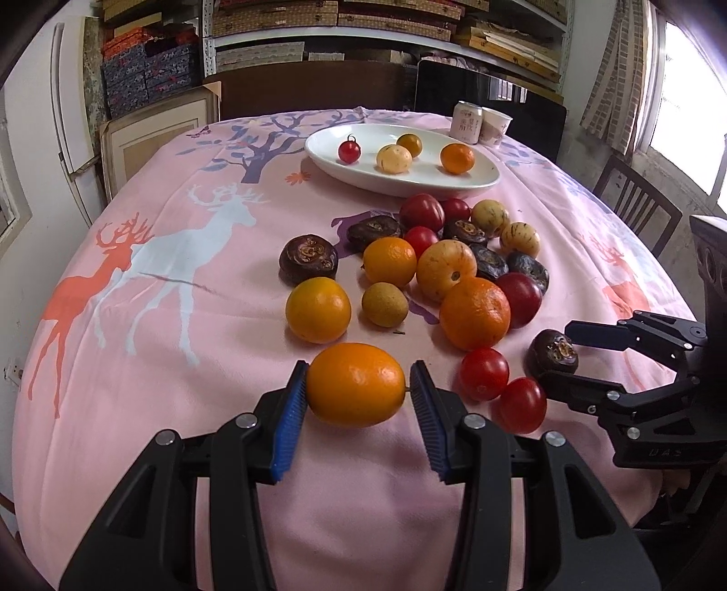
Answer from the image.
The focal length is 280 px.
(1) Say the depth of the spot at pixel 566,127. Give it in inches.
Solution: The depth is 43.0 in.
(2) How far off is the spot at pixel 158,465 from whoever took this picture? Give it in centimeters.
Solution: It's 4.9 cm away.
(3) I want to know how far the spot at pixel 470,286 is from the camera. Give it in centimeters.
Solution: I'd estimate 15.5 cm.
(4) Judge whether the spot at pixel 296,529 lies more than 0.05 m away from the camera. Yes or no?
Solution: yes
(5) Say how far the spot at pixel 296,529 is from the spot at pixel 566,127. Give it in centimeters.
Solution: Approximately 199.0 cm.
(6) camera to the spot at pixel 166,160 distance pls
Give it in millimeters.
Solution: Maybe 355 mm.
